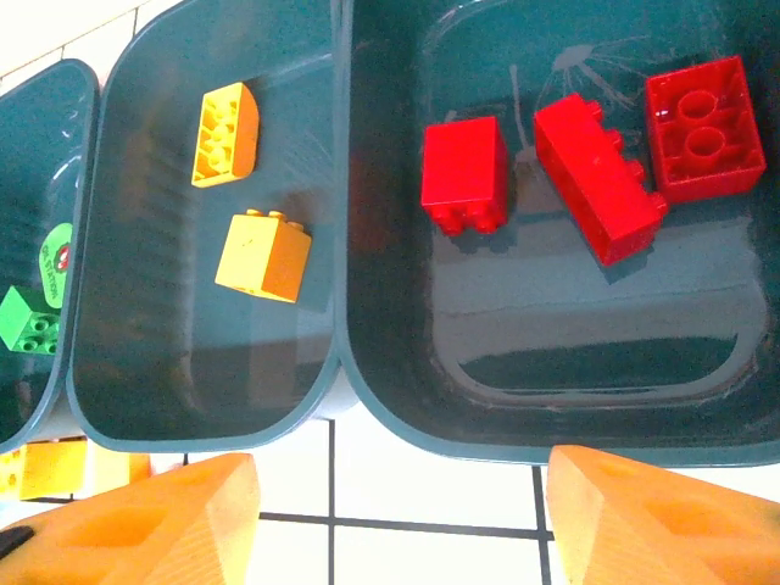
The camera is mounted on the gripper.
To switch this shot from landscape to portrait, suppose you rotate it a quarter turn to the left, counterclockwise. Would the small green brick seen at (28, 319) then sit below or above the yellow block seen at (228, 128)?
below
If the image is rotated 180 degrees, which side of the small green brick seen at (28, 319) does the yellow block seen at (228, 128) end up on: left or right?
left
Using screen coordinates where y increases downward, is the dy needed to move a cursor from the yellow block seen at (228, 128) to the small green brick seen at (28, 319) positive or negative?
positive
